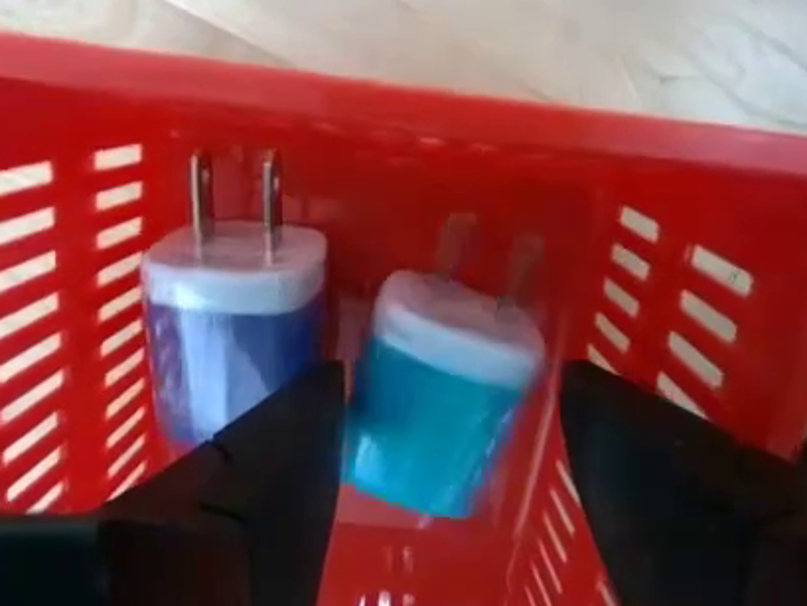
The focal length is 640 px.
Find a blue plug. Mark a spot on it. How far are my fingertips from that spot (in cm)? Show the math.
Where the fingertips would meet: pixel (451, 384), depth: about 10.9 cm
Blue plug: pixel (229, 320), depth: about 10.1 cm
Forward = object depth - fingertip depth = 10.1 - 10.9 = -0.8 cm
Right of the fingertips: about -3.6 cm
Down from the fingertips: about -1.1 cm
Total distance = sqrt(forward^2 + right^2 + down^2) = sqrt((-0.8)^2 + (-3.6)^2 + (-1.1)^2) = 3.8 cm
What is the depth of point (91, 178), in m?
0.107
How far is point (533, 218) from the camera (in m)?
0.129
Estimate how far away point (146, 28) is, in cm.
12.2
